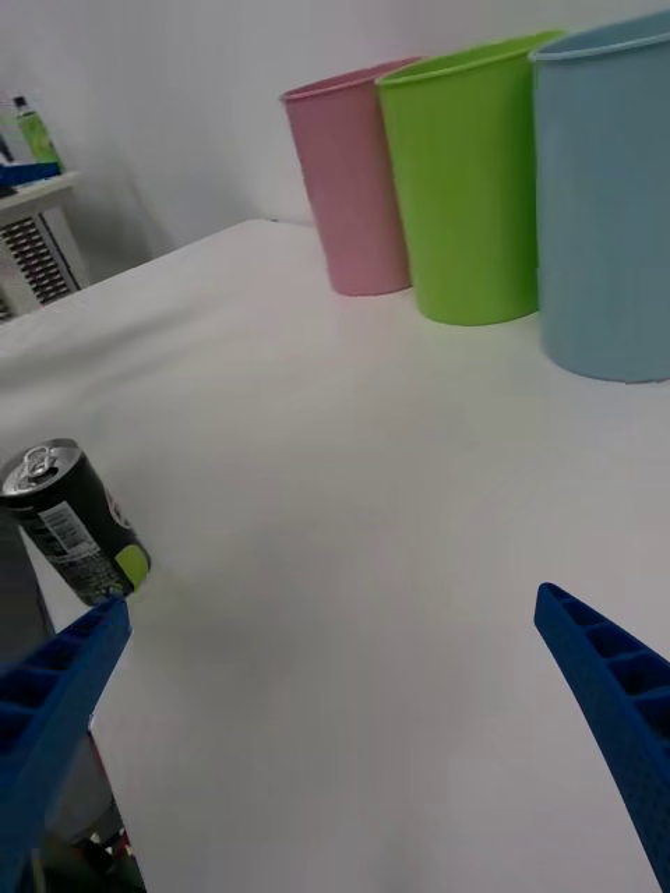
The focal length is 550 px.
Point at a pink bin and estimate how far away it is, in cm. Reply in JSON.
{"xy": [358, 176], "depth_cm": 58.5}
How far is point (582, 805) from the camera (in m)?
0.215
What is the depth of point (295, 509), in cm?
39.3
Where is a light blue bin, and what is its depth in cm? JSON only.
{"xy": [609, 203], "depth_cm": 35.8}
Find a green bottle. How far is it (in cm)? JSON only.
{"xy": [34, 133], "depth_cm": 156.3}
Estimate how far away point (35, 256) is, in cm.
311.4
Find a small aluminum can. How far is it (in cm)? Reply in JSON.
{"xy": [73, 523], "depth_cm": 31.6}
